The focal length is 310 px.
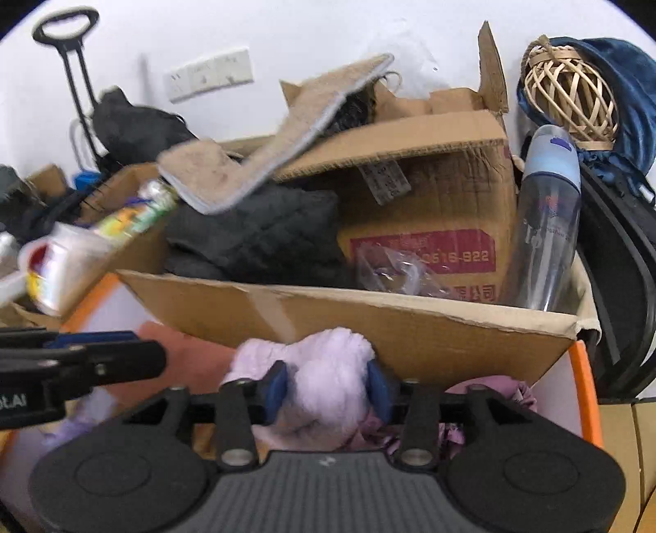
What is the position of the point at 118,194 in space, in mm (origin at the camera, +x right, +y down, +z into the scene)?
(-350, -171, 400)

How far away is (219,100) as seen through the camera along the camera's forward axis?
59.5 cm

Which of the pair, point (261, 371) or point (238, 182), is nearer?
point (261, 371)

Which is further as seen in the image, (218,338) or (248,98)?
(248,98)

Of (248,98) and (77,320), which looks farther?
(248,98)

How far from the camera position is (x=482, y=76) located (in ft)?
1.00

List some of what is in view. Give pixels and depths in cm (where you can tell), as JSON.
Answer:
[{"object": "torn cardboard box", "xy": [369, 324], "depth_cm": 16.2}, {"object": "beige mat", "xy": [246, 164], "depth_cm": 28.0}, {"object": "fluffy lilac cloth", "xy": [324, 381], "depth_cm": 12.3}, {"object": "red-brown cloth", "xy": [185, 349], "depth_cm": 19.2}, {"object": "dark quilted cushion", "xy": [263, 238], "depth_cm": 20.4}, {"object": "wicker ball", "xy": [570, 94]}]

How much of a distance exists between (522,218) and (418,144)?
14.4 cm

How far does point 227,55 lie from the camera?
51.0cm

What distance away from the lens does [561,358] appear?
130mm

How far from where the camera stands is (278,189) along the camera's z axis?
21.8cm

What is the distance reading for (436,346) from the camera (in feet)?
0.52

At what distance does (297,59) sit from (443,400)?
0.68 meters

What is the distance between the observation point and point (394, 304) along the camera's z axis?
0.510 ft

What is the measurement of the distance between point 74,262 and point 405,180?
12.64 inches

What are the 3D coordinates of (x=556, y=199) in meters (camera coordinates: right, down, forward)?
(0.218, -0.092, 0.221)

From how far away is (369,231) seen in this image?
31.8cm

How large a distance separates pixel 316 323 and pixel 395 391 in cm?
8.3
